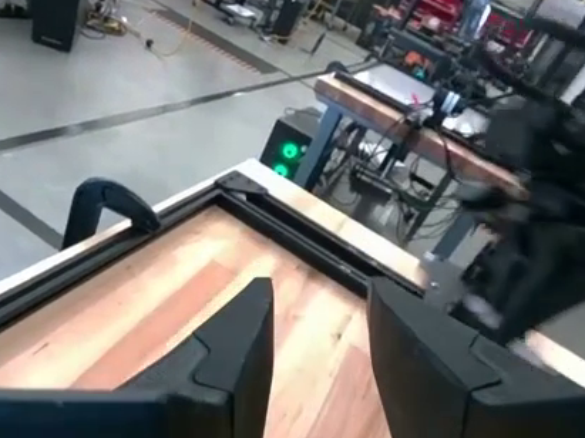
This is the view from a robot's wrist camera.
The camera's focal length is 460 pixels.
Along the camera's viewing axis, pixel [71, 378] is 34.6 centimeters out.
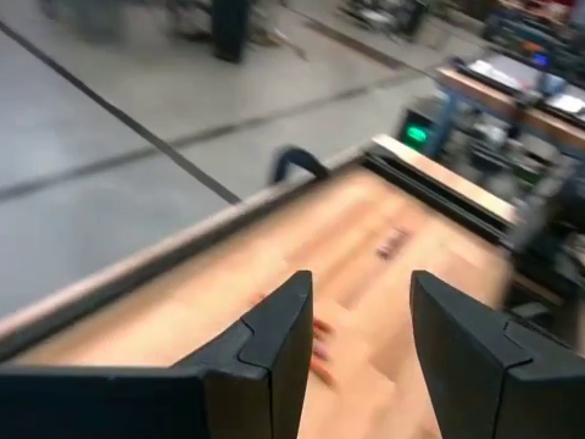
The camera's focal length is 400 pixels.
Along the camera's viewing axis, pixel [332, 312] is 48.3 centimeters out.
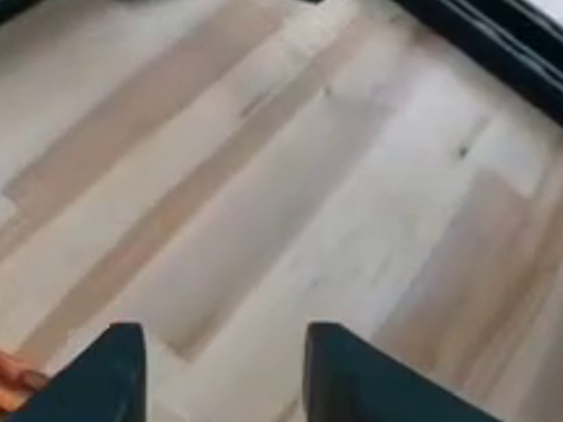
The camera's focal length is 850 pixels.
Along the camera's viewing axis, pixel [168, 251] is 38.4 centimeters out.
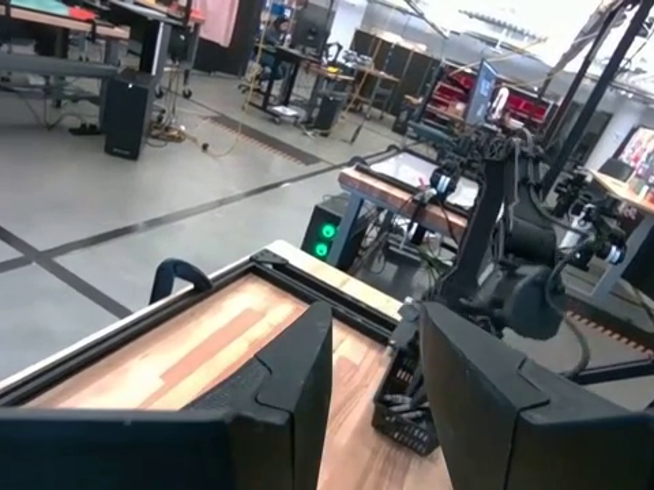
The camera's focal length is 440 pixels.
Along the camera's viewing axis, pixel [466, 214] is 181.6 centimeters out.
